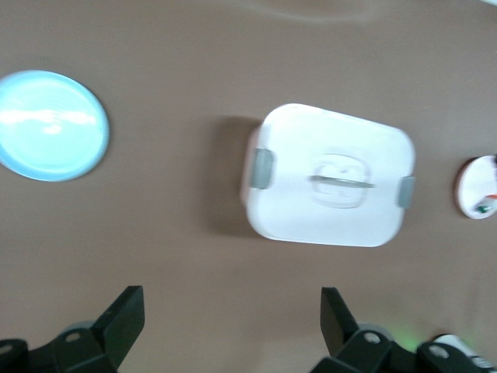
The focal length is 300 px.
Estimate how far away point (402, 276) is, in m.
0.83
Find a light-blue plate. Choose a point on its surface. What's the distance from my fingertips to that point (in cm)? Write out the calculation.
Where the fingertips would meet: pixel (232, 303), depth ≈ 16.4 cm
Light-blue plate: pixel (54, 123), depth ≈ 52.3 cm
Forward = object depth - fingertip depth = 52.3 - 16.4 = 35.9 cm
Right of the fingertips ≈ -33.4 cm
Down from the fingertips ≈ -17.8 cm
Distance = sqrt(forward^2 + right^2 + down^2) = sqrt(35.9^2 + (-33.4)^2 + (-17.8)^2) = 52.2 cm
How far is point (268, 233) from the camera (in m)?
0.52
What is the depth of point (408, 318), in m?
0.86
